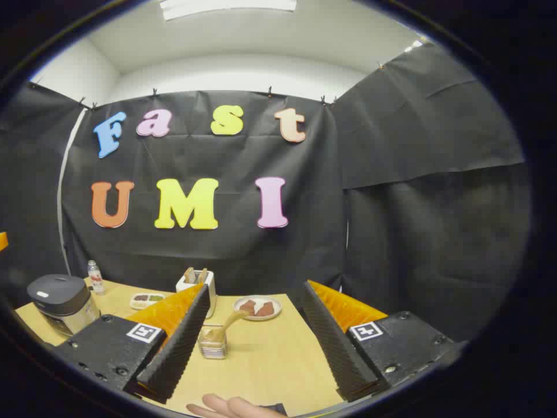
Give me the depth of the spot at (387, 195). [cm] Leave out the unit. 79.5
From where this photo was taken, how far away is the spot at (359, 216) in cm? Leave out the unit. 97.8
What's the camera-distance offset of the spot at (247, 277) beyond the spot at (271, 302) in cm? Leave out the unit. 21.2
